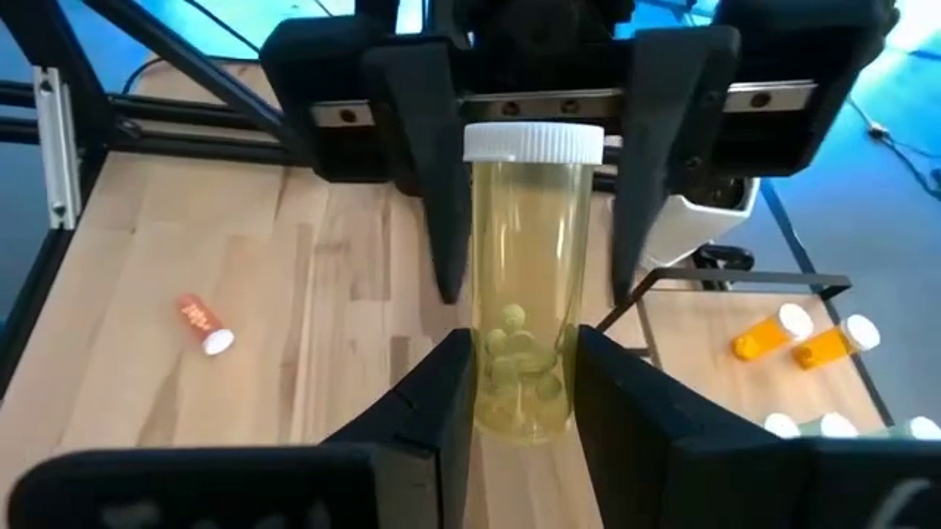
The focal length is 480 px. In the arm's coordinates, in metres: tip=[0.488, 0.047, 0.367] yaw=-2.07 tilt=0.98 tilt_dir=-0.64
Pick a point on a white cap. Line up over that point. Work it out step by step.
White cap: pixel (527, 141)
Spot straight below the gripper: (525, 345)
Offset right in the image ≈ -0.009 m
Offset up in the image ≈ 0.023 m
Image right, in the arm's axes = (cos(yaw), sin(yaw)) = (cos(-2.07), sin(-2.07)) = (-0.479, -0.878)
Image up, in the arm's axes = (-sin(yaw), cos(yaw)) = (0.878, -0.479)
Move = offset right × image right + offset up × image up = -0.009 × (-0.479, -0.878) + 0.023 × (0.878, -0.479) = (0.025, -0.003) m
Target = tip + move = (0.488, 0.047) + (0.025, -0.003) = (0.513, 0.044) m
Distance to move = √(0.025² + (-0.003)²) = 0.025 m
Already lined up (within 0.02 m)? 0.025 ≥ 0.02, so no
